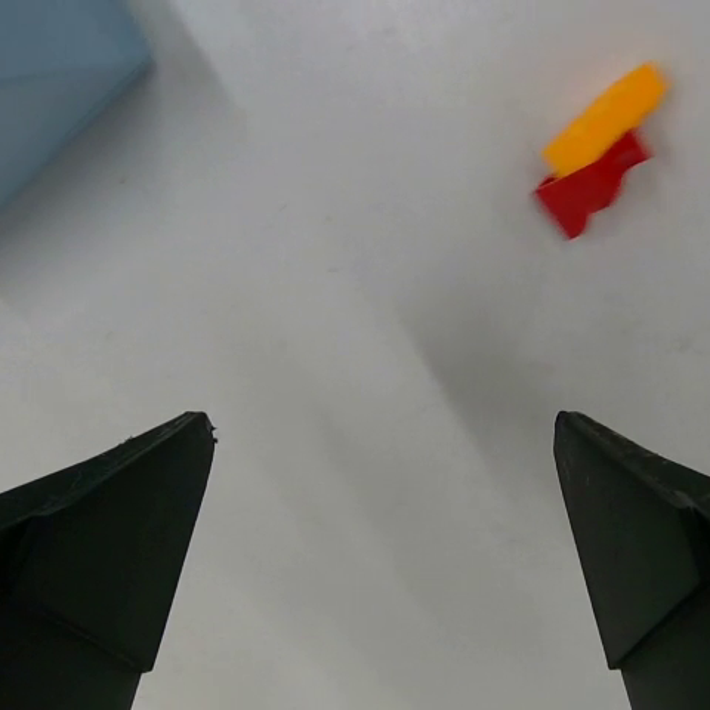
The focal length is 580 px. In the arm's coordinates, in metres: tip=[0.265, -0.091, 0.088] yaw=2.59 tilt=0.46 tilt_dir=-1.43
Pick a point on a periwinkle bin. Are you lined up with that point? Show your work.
Periwinkle bin: pixel (22, 73)
Going straight down, the gripper lands at: (450, 302)
Offset right in the picture ≈ -0.102 m
Offset up in the picture ≈ 0.079 m
Picture right, in the arm's axes = (cos(yaw), sin(yaw)) = (cos(2.59), sin(2.59)) = (-0.852, 0.524)
Picture up, in the arm's axes = (-sin(yaw), cos(yaw)) = (-0.524, -0.852)
Move = offset right × picture right + offset up × picture up = -0.102 × (-0.852, 0.524) + 0.079 × (-0.524, -0.852) = (0.046, -0.121) m
New position = tip + move = (0.265, -0.091) + (0.046, -0.121) = (0.311, -0.212) m
Length of the move = √(0.046² + (-0.121)²) = 0.129 m
Lined up (within 0.02 m)? 0.129 ≥ 0.02, so no
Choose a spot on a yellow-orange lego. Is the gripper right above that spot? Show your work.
Yellow-orange lego: pixel (635, 96)
Going straight down, the gripper lands at: (450, 302)
Offset right in the picture ≈ 0.051 m
Offset up in the picture ≈ 0.072 m
Picture right, in the arm's axes = (cos(yaw), sin(yaw)) = (cos(2.59), sin(2.59)) = (-0.852, 0.524)
Picture up, in the arm's axes = (-sin(yaw), cos(yaw)) = (-0.524, -0.852)
Move = offset right × picture right + offset up × picture up = 0.051 × (-0.852, 0.524) + 0.072 × (-0.524, -0.852) = (-0.081, -0.035) m
New position = tip + move = (0.265, -0.091) + (-0.081, -0.035) = (0.184, -0.126) m
Length of the move = √((-0.081)² + (-0.035)²) = 0.088 m
Lined up (within 0.02 m)? 0.088 ≥ 0.02, so no
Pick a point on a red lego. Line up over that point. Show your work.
Red lego: pixel (571, 198)
Going straight down, the gripper lands at: (450, 302)
Offset right in the picture ≈ 0.038 m
Offset up in the picture ≈ 0.045 m
Picture right, in the arm's axes = (cos(yaw), sin(yaw)) = (cos(2.59), sin(2.59)) = (-0.852, 0.524)
Picture up, in the arm's axes = (-sin(yaw), cos(yaw)) = (-0.524, -0.852)
Move = offset right × picture right + offset up × picture up = 0.038 × (-0.852, 0.524) + 0.045 × (-0.524, -0.852) = (-0.056, -0.018) m
New position = tip + move = (0.265, -0.091) + (-0.056, -0.018) = (0.209, -0.109) m
Length of the move = √((-0.056)² + (-0.018)²) = 0.059 m
Lined up already (within 0.02 m)? 0.059 ≥ 0.02, so no
